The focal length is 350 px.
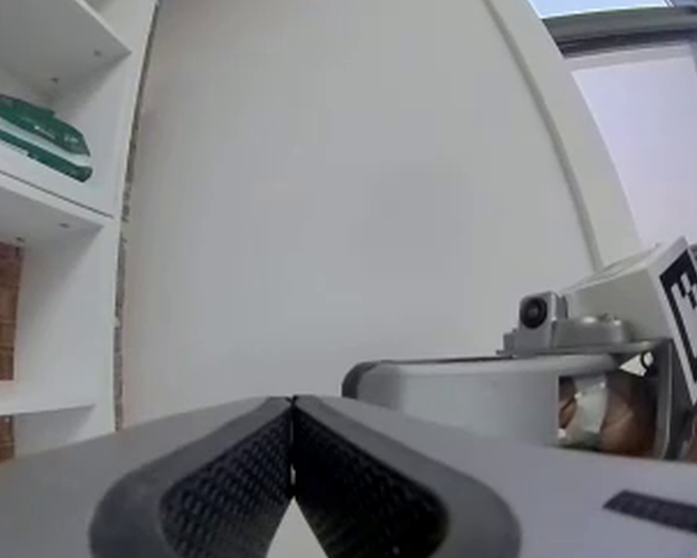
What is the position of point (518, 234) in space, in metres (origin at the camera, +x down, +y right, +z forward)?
(-0.083, 0.347, 0.686)

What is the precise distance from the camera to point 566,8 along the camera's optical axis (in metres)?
1.05

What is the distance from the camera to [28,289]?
1.481ft

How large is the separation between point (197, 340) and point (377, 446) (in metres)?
0.80

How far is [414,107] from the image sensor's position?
0.76m

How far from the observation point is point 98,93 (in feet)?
1.59

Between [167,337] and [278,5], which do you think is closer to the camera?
[167,337]

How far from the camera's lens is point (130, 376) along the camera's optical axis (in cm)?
81.1

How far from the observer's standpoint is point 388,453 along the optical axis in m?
0.08

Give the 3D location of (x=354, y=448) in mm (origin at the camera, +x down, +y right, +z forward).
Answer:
(41, 2, 82)

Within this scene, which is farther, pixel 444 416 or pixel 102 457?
pixel 444 416

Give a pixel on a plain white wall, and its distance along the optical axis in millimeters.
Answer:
(312, 160), 796 millimeters

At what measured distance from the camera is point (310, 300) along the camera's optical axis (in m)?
0.75

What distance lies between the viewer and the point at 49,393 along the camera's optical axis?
41.6cm

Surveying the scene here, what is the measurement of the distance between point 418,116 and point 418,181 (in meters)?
0.17

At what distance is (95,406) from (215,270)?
45.9 cm

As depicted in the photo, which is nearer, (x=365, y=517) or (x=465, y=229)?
(x=365, y=517)

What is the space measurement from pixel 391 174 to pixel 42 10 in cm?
76.0

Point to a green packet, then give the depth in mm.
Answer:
(45, 127), 335 mm
